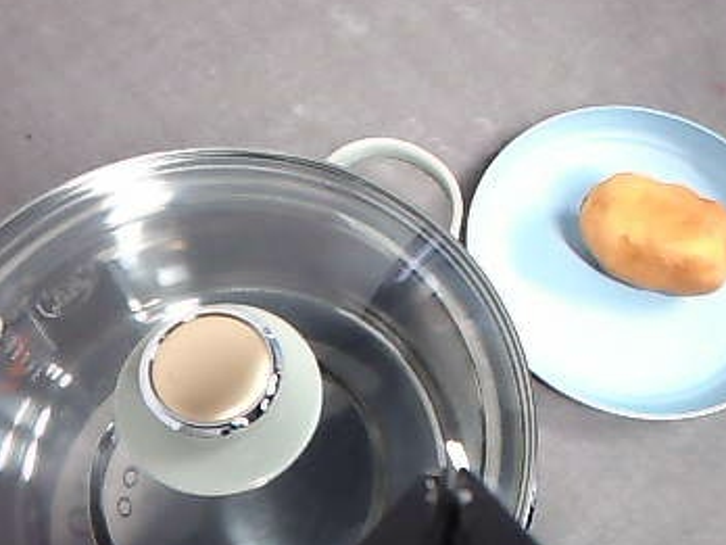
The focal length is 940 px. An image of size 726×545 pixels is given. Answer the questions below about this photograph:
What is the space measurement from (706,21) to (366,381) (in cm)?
36.7

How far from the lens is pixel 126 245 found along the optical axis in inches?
16.04

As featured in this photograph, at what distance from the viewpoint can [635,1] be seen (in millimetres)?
639

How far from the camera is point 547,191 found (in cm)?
56.5

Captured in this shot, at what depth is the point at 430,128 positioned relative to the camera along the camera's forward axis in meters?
0.59

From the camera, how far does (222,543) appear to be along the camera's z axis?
1.419ft

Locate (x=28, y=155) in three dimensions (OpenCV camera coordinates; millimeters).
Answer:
(-192, -67, 571)

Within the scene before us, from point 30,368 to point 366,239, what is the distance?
0.488 feet

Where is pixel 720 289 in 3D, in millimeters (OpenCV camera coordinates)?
(209, 10, 539)

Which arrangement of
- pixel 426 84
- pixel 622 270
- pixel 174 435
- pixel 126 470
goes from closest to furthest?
pixel 174 435 → pixel 126 470 → pixel 622 270 → pixel 426 84

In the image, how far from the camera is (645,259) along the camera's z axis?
0.50 metres

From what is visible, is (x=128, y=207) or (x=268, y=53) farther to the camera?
(x=268, y=53)

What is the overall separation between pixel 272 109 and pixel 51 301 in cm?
23.3

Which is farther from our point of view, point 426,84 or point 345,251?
point 426,84

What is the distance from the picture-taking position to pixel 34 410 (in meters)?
0.41

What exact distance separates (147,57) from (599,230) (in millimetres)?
297

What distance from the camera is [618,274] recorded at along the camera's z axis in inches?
20.58
